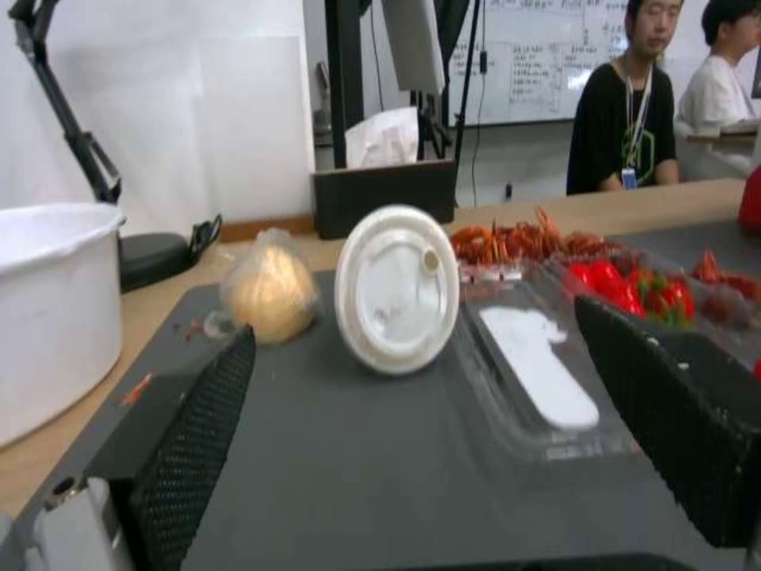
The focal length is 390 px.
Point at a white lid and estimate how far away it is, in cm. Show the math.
Pixel: (396, 289)
Endpoints: (334, 290), (459, 290)
Apparent size = 459 − 334 = 125 px
Real size ≈ 8.6 cm
Depth = focal length × real size / apparent size = 390 × 8.6 / 125 = 26.8 cm
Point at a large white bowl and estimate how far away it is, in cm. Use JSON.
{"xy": [47, 301], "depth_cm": 24.4}
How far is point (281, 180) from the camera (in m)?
0.63
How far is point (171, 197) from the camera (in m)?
0.64
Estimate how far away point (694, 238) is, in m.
0.48
